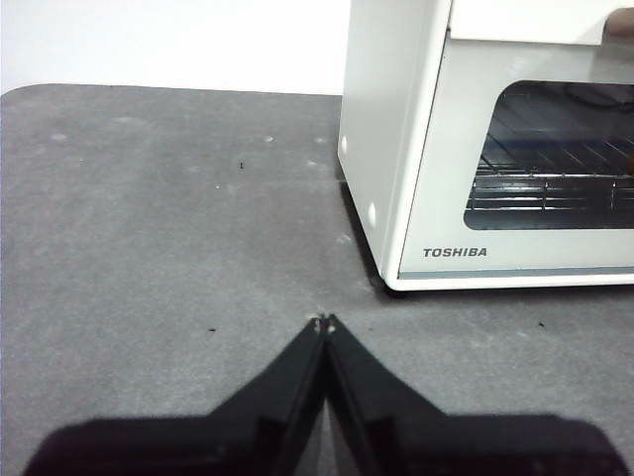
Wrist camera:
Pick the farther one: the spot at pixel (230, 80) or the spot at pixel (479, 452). Looks like the spot at pixel (230, 80).
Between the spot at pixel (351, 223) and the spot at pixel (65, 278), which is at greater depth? The spot at pixel (351, 223) is further.
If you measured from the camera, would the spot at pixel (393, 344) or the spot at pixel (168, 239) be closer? The spot at pixel (393, 344).
